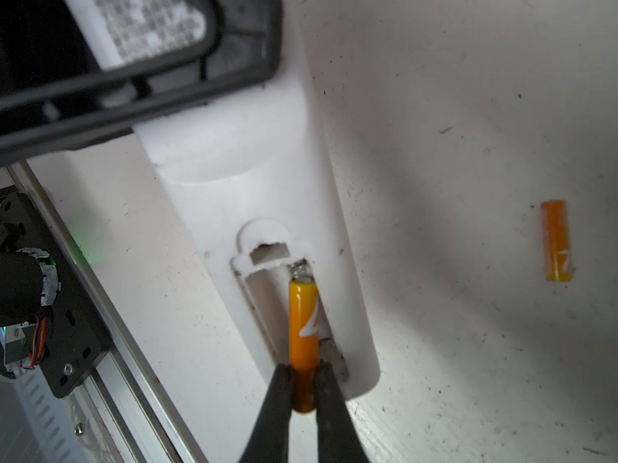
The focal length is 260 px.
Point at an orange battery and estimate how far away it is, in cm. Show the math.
Position in the image: (558, 259)
Edge pixels: (555, 200), (560, 281)
Apparent span = √((560 - 555)² + (281 - 200)²) = 81 px
Physical span ≈ 4.3 cm
Distance from the camera = focal length × physical span / apparent span = 260 × 4.3 / 81 = 13.8 cm
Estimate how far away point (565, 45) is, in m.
0.162
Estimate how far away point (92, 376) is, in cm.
23.9
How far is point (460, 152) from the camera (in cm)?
17.2
